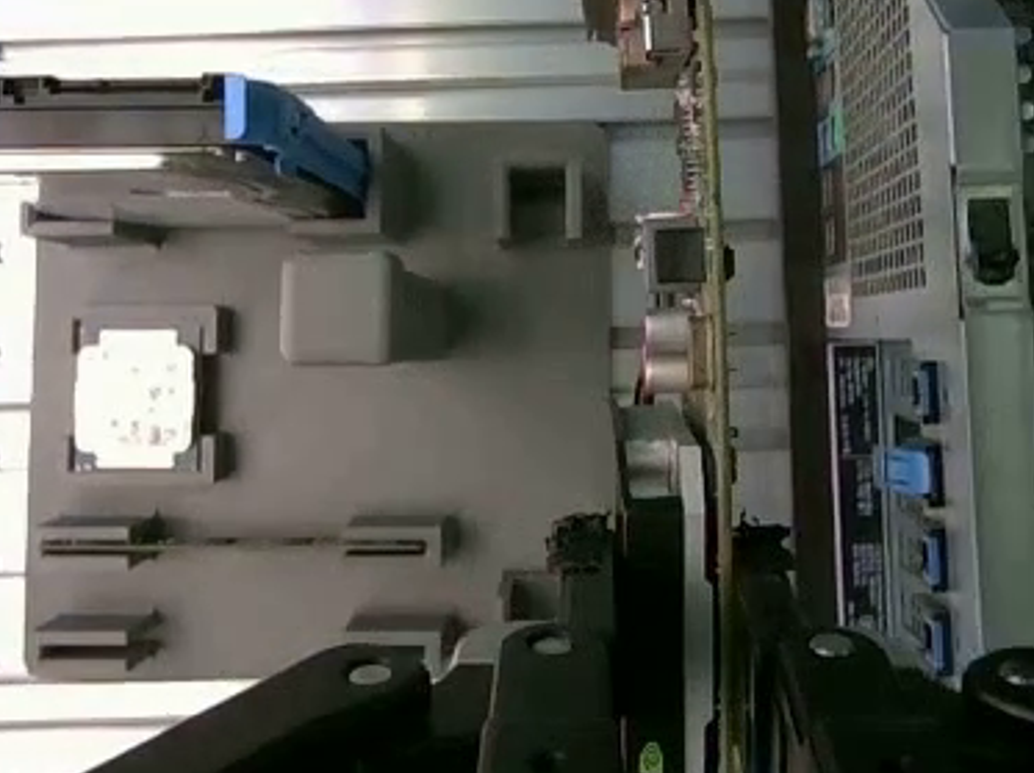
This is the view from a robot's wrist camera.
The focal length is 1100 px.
From the camera, how far is the square silver processor chip? Tell me briefly.
Answer:
Approximately 39.1 centimetres.
Width across the square silver processor chip, please. Tell me briefly.
Answer:
Approximately 4.4 centimetres.
